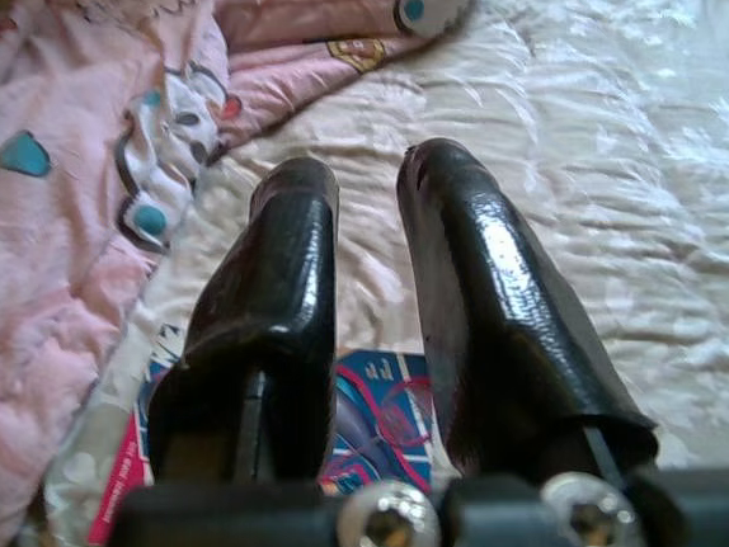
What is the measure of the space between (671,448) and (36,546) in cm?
43.4

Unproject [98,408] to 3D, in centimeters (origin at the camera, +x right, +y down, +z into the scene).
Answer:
(-18.9, 9.5, 35.5)

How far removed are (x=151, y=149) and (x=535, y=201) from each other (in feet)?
1.240

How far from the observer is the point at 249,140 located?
1.765ft

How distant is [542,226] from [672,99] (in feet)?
1.037

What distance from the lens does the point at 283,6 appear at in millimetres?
598

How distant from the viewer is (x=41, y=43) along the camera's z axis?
1.908 ft

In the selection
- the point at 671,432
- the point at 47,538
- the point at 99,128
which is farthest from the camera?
the point at 99,128

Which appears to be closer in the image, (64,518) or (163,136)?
(64,518)

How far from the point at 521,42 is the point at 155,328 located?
24.27 inches

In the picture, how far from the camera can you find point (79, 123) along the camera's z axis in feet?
1.478

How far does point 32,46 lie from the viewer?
0.578 metres

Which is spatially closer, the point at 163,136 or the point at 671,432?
the point at 671,432

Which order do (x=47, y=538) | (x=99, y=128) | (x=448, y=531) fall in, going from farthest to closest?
1. (x=99, y=128)
2. (x=47, y=538)
3. (x=448, y=531)

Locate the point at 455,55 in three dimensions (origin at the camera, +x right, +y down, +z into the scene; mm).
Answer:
(121, -294, 666)

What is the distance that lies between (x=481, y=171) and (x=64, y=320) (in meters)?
0.379

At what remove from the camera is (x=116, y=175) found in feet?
1.419

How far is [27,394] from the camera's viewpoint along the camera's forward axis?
1.097 ft

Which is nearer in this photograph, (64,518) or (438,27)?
(64,518)

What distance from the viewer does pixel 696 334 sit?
432mm

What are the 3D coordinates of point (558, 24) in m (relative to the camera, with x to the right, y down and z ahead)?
(0.287, -0.369, 0.731)

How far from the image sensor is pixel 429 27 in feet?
2.147

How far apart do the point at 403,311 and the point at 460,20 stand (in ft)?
1.640
